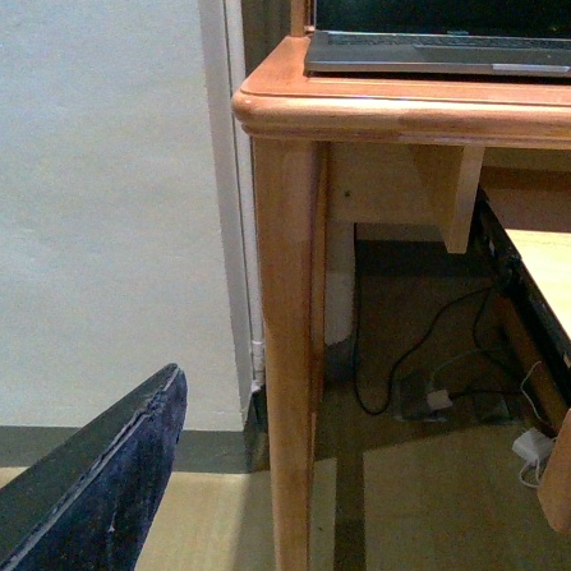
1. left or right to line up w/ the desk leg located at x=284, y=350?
left
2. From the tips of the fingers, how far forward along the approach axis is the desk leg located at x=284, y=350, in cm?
24.4
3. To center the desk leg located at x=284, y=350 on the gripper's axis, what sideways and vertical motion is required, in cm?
left 5.4, then down 18.0
